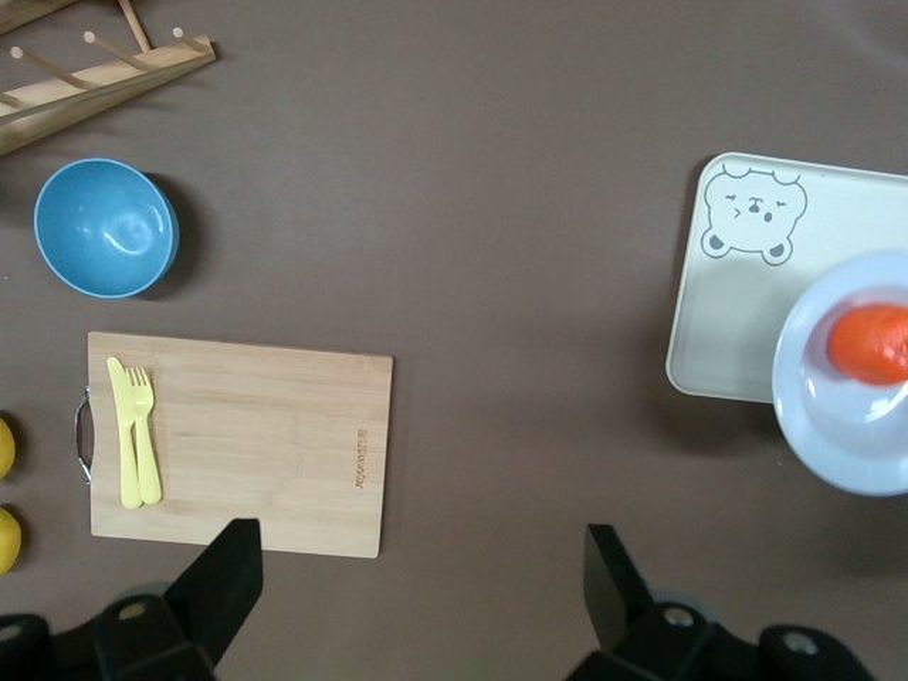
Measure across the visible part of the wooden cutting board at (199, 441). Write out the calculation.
Actual size ~ 32.3 cm
Opposite edges: (96, 433), (384, 457)
Apparent size = sqrt((384 - 96)**2 + (457 - 433)**2) = 289 px
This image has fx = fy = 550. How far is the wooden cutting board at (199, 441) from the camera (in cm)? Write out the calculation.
Distance from the camera = focal length * actual size / apparent size = 550 * 32.3 / 289 = 61.5 cm
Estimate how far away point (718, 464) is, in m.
0.645
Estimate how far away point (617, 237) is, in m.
0.602
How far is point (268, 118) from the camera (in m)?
0.572
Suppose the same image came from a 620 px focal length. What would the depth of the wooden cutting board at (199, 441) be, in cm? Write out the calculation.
Distance from the camera = focal length * actual size / apparent size = 620 * 32.3 / 289 = 69.3 cm
